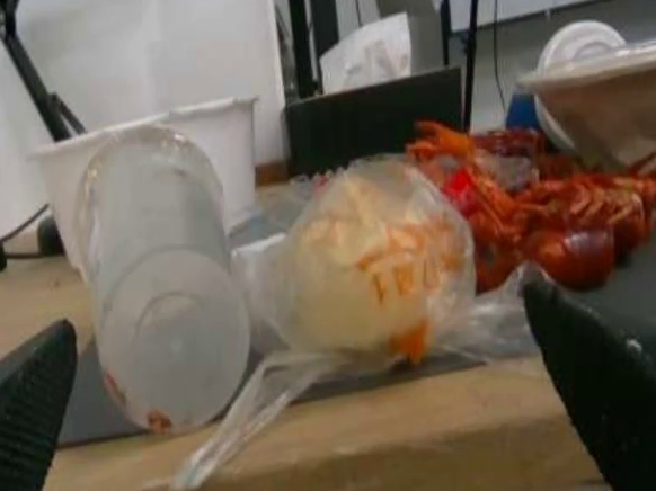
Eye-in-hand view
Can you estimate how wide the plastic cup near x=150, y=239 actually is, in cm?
5.3 cm
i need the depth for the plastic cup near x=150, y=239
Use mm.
203 mm
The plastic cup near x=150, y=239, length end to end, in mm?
142 mm
